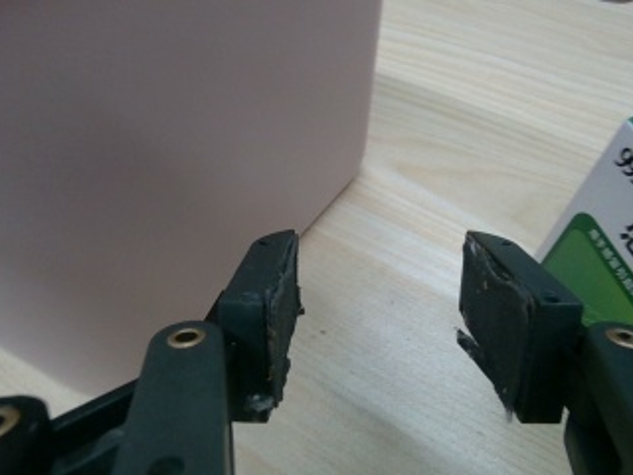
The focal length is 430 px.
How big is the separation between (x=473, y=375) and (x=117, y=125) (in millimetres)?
128

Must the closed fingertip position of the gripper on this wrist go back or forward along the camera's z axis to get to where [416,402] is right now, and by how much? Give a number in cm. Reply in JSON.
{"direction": "forward", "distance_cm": 2.6}

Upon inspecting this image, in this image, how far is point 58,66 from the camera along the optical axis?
0.217ft

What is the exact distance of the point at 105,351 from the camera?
8.7 cm

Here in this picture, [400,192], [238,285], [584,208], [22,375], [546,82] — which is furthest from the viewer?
[546,82]

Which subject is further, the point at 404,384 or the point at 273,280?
the point at 404,384

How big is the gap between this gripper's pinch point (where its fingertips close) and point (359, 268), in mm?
58

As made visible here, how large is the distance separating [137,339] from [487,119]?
0.202 metres

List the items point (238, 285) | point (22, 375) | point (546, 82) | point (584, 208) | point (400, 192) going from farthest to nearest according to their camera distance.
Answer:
point (546, 82) → point (400, 192) → point (22, 375) → point (584, 208) → point (238, 285)

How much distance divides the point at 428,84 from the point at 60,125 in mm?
216

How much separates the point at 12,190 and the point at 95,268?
2.4cm

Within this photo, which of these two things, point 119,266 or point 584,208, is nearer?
point 119,266

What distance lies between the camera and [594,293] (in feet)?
0.414

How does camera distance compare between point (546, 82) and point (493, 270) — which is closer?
point (493, 270)

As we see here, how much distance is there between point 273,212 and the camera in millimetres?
138

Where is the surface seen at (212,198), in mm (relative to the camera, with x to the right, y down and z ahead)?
(-26, -10, 110)

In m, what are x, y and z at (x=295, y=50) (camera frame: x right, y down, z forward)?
(-0.005, -0.042, 0.097)

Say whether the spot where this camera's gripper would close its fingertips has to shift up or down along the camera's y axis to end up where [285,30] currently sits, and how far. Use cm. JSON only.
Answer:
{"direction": "up", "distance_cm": 5.2}

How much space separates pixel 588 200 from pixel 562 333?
7.3 centimetres

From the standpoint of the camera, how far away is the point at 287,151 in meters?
0.136

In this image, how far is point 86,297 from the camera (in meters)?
0.091

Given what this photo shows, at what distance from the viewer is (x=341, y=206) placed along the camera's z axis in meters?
0.189

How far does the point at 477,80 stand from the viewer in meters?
0.247

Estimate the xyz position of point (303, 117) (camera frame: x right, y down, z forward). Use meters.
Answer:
(-0.004, -0.036, 0.131)

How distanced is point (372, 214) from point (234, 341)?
4.83 inches

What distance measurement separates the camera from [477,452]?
0.128m

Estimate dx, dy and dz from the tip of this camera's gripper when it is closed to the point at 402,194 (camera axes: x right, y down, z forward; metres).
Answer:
(0.023, -0.028, 0.081)
